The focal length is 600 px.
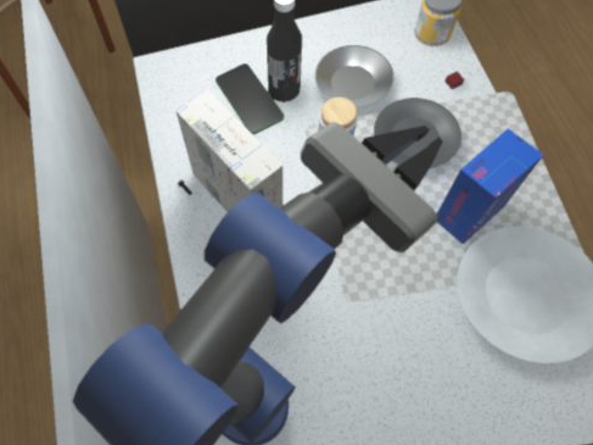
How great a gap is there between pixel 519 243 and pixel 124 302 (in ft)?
2.304

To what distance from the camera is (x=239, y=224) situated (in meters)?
0.544

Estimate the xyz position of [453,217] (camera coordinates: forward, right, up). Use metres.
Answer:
(0.960, 0.235, 0.008)

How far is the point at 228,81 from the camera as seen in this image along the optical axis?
3.642ft

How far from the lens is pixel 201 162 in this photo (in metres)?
0.933

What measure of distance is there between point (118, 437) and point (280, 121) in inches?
29.42

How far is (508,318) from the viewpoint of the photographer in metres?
0.945

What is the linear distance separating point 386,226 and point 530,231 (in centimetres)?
44.4

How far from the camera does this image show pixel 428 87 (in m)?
1.120

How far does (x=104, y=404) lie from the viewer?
42.1 cm

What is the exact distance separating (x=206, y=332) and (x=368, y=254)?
0.546 metres

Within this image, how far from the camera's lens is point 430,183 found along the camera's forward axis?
3.410 feet

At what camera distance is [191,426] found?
412 mm

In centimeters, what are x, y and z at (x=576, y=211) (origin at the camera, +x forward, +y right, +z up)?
(188.4, 80.2, 3.5)
